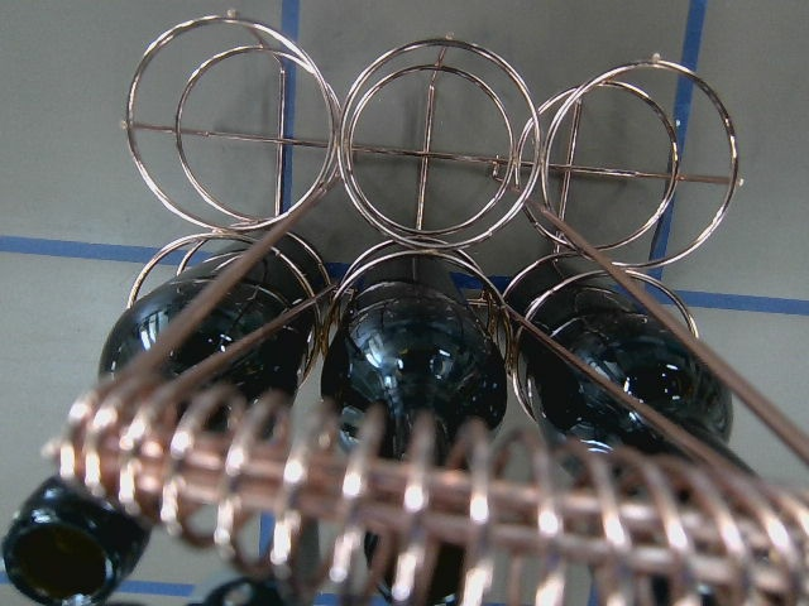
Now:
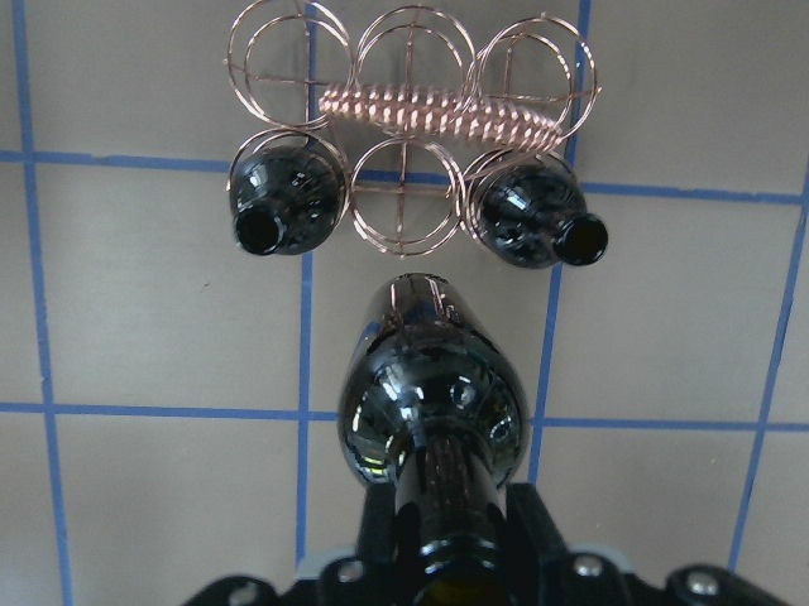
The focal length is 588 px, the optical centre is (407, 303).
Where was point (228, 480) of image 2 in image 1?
out of view
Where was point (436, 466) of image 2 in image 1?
moved
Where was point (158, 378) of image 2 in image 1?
hidden
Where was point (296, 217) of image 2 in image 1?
hidden
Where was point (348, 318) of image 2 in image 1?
hidden
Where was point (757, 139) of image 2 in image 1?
out of view
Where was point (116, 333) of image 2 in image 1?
[11, 476]
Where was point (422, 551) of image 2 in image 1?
out of view
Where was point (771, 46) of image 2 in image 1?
out of view
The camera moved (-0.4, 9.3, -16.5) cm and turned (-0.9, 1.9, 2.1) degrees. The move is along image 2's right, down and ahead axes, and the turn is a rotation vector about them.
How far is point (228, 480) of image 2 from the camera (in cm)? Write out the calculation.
Same point in image 1: out of view, so can't triangulate
Depth ≈ 59.6 cm
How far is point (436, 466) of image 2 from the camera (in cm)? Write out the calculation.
Same point in image 1: it moved, so can't triangulate
Depth ≈ 16.0 cm
